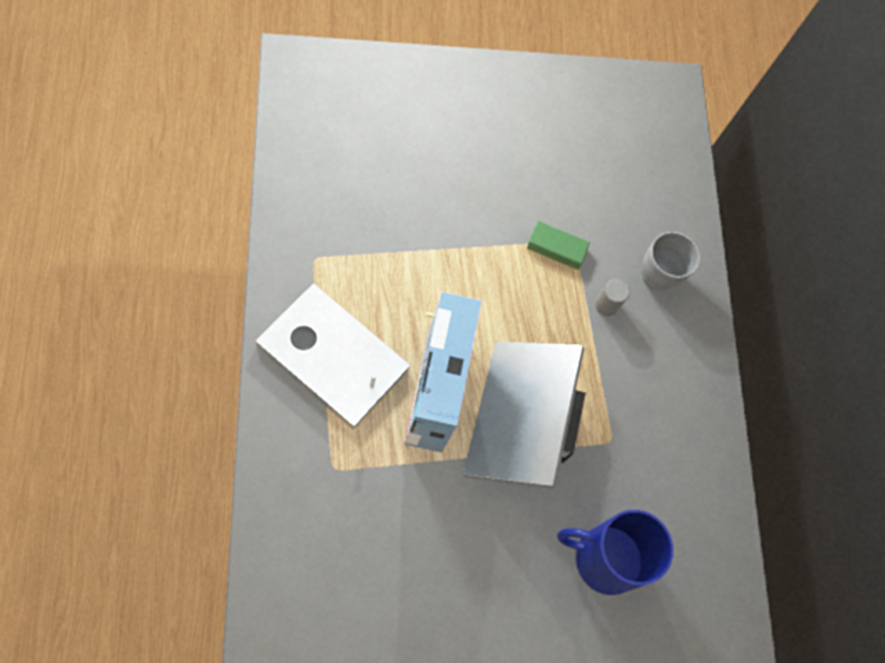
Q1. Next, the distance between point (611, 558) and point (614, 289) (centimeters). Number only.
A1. 33

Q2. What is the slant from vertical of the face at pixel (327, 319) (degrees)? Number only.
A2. 90

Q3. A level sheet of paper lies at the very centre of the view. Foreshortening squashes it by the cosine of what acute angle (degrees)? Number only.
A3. 22

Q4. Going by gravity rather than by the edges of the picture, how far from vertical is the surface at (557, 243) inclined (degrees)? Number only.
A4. 89

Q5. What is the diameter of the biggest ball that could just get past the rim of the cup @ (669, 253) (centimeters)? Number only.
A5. 6

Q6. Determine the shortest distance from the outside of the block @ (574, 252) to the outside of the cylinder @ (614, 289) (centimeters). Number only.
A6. 4

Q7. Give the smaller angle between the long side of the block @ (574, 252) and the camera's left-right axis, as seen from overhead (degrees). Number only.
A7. 22

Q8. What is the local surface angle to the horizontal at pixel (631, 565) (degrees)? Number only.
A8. 0

